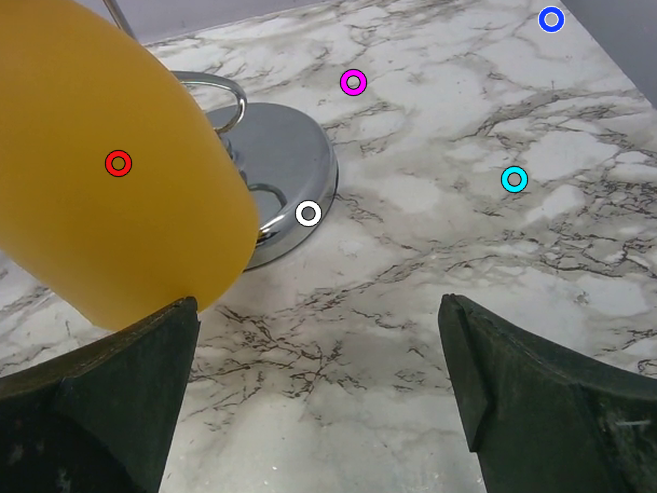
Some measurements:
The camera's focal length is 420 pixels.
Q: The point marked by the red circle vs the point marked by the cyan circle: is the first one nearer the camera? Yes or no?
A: Yes.
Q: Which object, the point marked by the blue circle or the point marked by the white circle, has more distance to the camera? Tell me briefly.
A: The more distant is the point marked by the blue circle.
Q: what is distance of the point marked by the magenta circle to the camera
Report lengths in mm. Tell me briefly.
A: I'd say 353 mm.
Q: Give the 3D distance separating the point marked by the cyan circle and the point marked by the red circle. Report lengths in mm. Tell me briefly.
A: approx 228 mm
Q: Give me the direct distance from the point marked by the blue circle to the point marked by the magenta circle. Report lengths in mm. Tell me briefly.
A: Looks like 180 mm.
